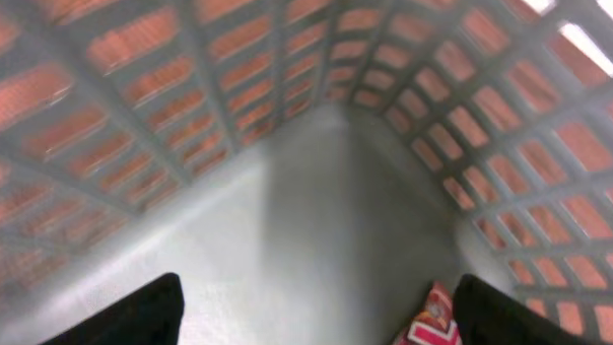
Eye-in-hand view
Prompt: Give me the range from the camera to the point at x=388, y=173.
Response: 250 millimeters

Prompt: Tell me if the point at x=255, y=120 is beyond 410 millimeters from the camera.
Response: No

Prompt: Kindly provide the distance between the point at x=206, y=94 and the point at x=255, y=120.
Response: 56 millimeters

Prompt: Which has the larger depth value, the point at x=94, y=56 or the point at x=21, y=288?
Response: The point at x=21, y=288

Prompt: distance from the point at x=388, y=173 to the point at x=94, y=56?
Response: 199 millimeters

